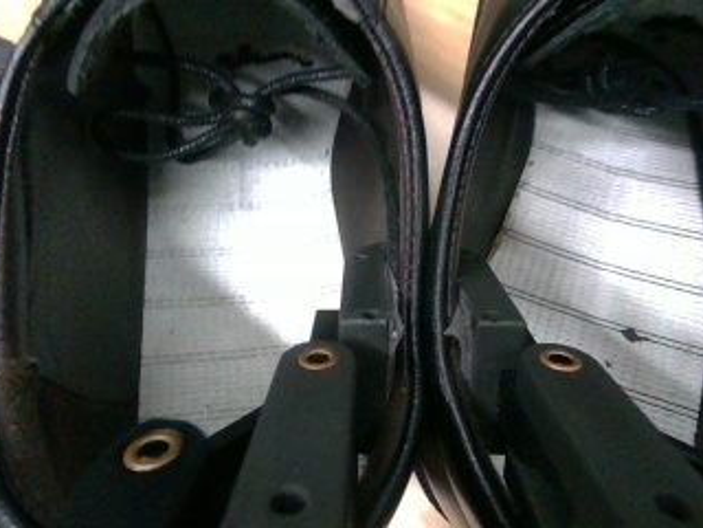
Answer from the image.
far object the surface at [635, 243] vs the surface at [163, 170] ... The surface at [163, 170].
distance camera to the surface at [214, 227] ... 20.3 cm.
point-to-point distance the surface at [635, 243]–the surface at [523, 27] ... 12.3 cm.
point-to-point distance the surface at [453, 463]–the surface at [163, 170] ... 18.2 cm.
